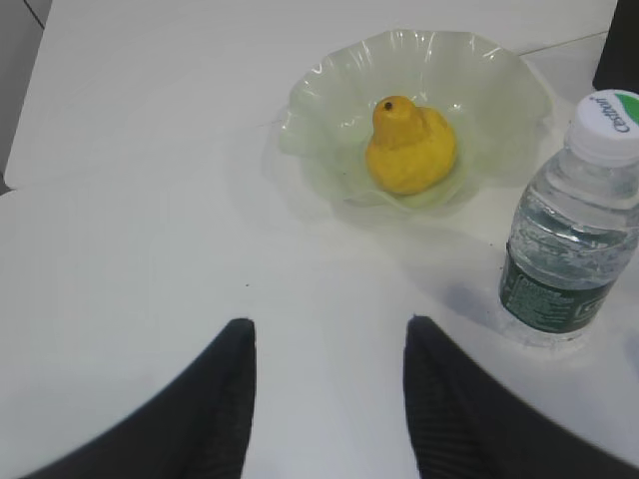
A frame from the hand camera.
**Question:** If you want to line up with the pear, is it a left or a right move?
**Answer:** right

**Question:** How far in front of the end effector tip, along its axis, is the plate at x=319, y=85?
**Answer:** around 37.9 cm

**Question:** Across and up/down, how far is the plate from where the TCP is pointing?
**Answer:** 0.5 cm left, then 2.8 cm up

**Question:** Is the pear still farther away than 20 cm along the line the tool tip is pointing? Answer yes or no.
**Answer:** yes

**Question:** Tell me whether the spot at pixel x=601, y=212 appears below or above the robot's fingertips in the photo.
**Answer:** above

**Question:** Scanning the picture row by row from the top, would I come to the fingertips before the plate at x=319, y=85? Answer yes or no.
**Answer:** no

